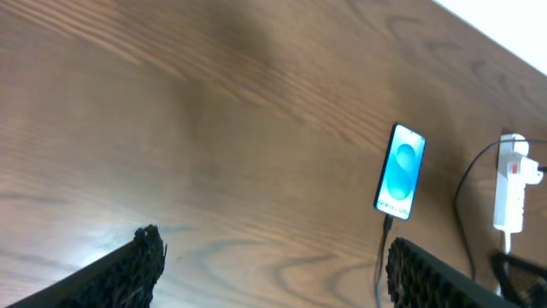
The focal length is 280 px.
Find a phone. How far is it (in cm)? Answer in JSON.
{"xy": [397, 184], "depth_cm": 48.6}
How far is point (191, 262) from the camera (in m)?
0.354
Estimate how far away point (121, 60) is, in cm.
34.3
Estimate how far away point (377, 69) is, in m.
0.497
